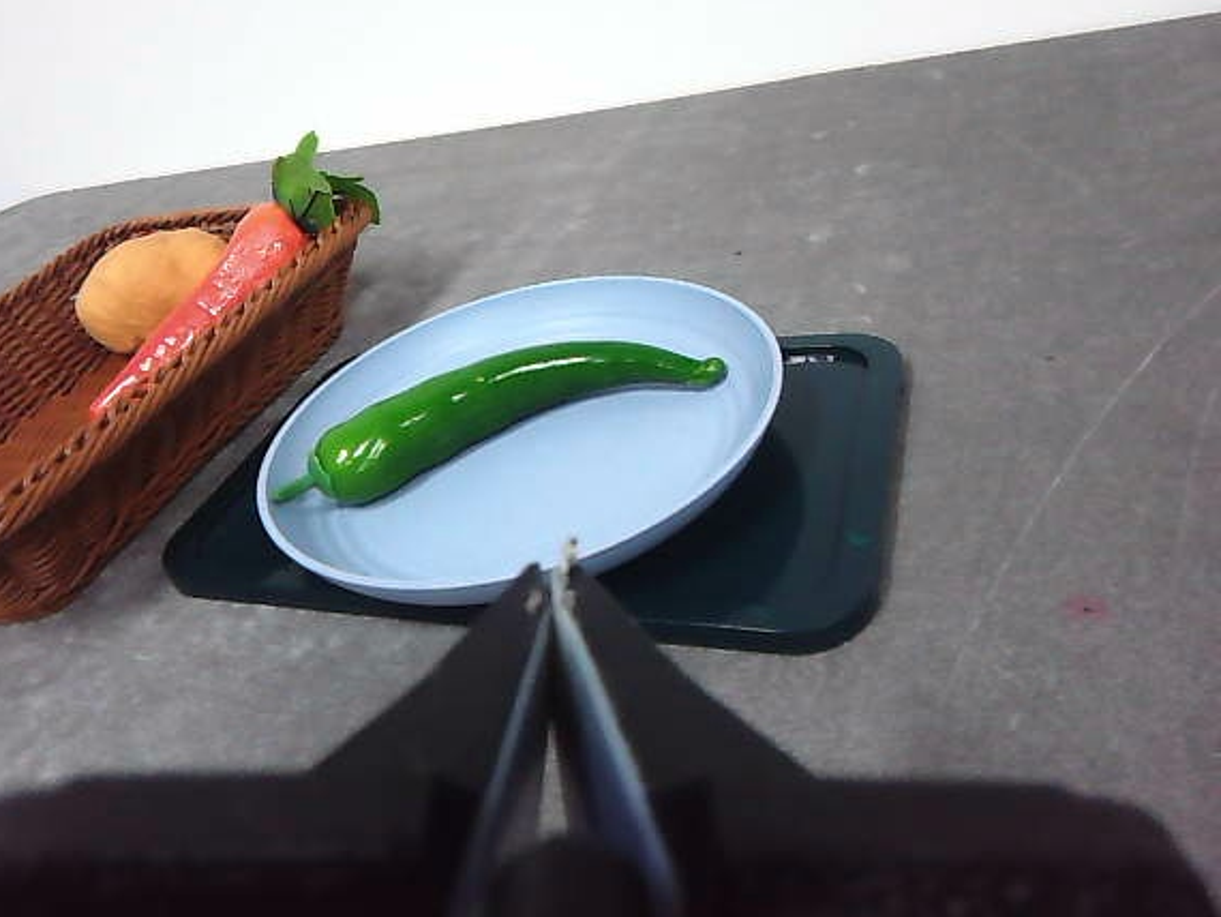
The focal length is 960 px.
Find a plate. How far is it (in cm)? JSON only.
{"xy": [609, 470], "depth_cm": 35.1}
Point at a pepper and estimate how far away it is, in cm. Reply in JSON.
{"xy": [418, 427], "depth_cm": 36.6}
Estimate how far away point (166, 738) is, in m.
0.305
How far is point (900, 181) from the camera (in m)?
0.517
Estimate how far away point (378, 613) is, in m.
0.329
